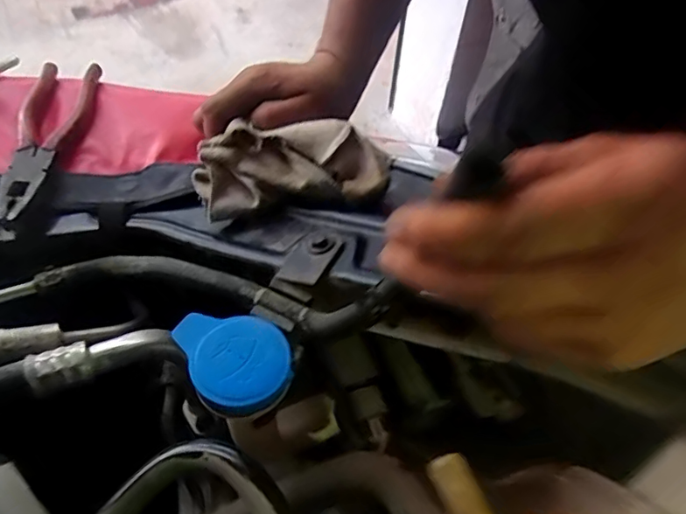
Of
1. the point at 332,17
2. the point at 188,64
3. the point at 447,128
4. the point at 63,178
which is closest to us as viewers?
the point at 63,178

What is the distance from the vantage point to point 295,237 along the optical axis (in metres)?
0.332

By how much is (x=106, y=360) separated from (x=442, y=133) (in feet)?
4.571

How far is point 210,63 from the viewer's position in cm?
221.1

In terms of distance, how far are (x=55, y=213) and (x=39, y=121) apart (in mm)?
109

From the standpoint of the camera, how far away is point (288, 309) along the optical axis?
0.290m

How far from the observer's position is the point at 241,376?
25.7 centimetres

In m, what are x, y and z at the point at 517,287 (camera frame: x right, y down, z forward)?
(0.056, 0.010, 0.173)

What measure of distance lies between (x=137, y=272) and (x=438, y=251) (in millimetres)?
219

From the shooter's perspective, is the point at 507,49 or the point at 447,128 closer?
the point at 507,49

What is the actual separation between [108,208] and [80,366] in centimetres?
12.2

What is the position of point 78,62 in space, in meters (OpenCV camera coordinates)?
(-1.172, -0.861, 2.293)

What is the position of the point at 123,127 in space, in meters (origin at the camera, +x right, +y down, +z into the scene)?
(-0.180, -0.107, 0.427)

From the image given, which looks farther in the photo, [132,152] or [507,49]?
[507,49]

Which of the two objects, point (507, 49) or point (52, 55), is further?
point (52, 55)

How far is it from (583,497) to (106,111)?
0.438 m

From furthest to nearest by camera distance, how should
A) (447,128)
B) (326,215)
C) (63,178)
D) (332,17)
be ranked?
(447,128)
(332,17)
(63,178)
(326,215)

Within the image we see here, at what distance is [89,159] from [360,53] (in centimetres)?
22.8

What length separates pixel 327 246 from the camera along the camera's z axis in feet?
1.006

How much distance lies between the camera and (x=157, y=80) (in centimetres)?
209.3

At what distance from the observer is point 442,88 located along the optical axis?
152.4 cm

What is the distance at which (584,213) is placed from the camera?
16.4 centimetres

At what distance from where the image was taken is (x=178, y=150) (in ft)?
1.349
